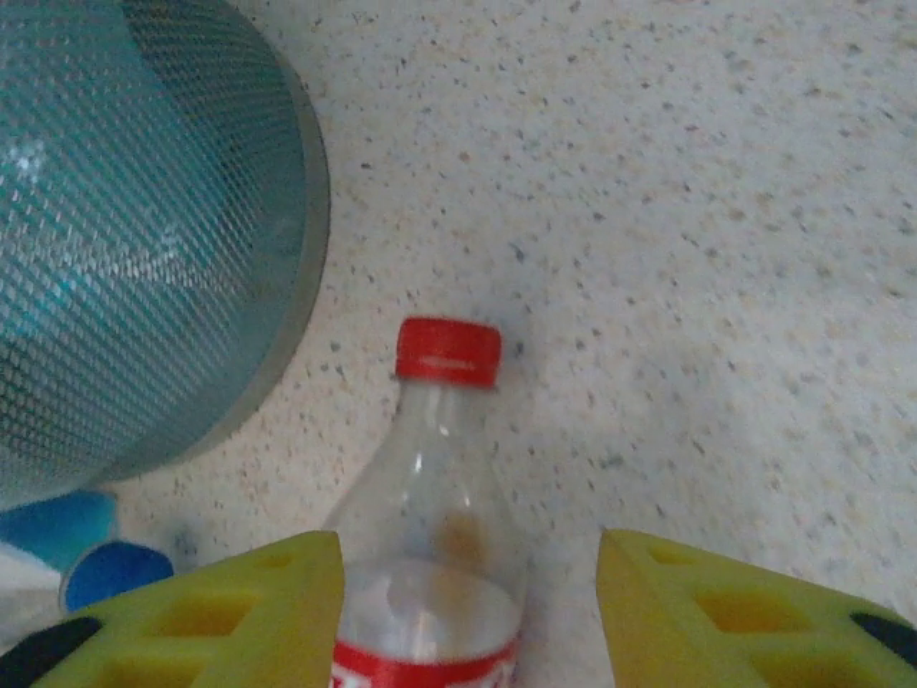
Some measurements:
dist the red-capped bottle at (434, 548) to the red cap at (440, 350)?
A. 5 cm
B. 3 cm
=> A. 5 cm
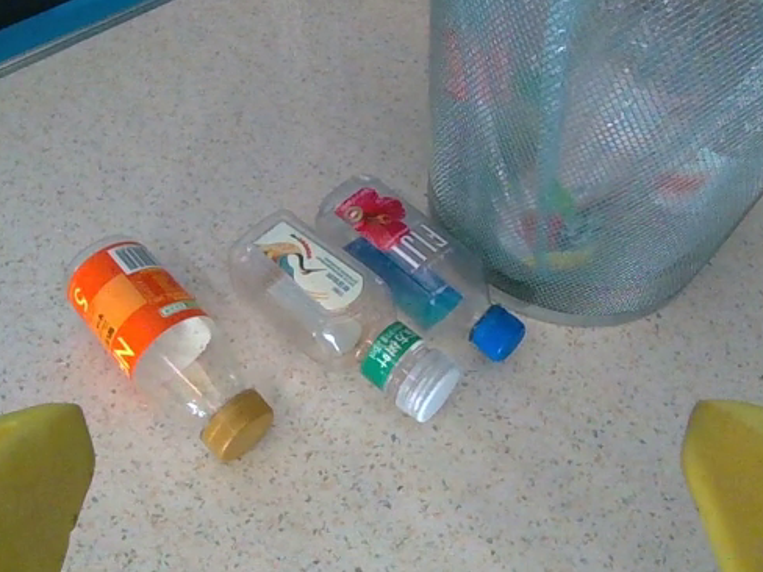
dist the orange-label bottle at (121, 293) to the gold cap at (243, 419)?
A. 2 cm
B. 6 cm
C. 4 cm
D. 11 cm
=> D. 11 cm
